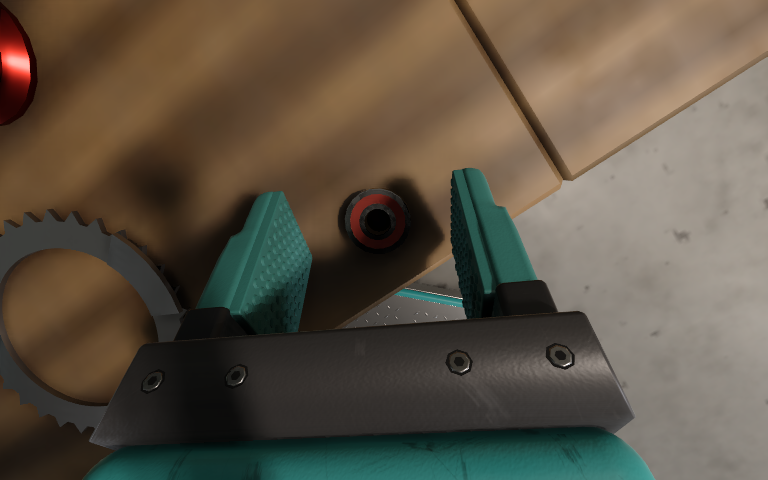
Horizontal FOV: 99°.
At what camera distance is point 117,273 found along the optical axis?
17.3 centimetres

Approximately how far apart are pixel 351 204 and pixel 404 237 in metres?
0.028

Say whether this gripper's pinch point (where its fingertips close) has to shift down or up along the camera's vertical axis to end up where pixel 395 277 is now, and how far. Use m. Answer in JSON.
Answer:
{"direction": "down", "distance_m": 0.027}

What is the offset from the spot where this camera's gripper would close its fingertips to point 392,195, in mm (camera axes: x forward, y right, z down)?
(15, 8, -11)

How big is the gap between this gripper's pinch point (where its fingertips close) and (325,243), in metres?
0.040

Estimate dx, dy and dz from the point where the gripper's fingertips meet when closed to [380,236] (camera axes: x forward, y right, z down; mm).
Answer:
(19, 2, 7)

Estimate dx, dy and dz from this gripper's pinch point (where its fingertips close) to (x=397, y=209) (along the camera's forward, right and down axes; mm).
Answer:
(16, 10, -5)

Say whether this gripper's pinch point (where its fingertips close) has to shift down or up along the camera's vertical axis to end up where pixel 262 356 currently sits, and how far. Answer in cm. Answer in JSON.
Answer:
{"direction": "down", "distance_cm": 3.2}

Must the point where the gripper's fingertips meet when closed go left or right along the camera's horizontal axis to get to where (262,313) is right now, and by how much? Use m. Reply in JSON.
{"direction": "left", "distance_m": 0.031}

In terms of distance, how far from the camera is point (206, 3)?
0.466ft

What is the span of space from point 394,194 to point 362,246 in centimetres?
2.8

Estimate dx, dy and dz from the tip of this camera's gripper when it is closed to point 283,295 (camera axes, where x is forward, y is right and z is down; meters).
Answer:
(-0.020, -0.030, 0.027)

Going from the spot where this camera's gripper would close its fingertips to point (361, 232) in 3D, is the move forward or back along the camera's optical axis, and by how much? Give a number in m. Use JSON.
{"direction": "forward", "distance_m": 0.020}

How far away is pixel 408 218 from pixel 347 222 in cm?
2.8

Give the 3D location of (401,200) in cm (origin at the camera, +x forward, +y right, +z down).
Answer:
(14.6, 0.8, -1.7)

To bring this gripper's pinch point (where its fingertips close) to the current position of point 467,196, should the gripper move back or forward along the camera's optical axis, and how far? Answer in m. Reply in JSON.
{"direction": "back", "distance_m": 0.028}

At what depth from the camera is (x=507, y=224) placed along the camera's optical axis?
0.301 ft

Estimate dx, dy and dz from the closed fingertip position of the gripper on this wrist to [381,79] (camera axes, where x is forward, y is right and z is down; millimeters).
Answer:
(12, 3, -61)

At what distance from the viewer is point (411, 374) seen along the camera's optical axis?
6.0 centimetres

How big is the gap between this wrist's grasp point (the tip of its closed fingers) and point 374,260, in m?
0.035
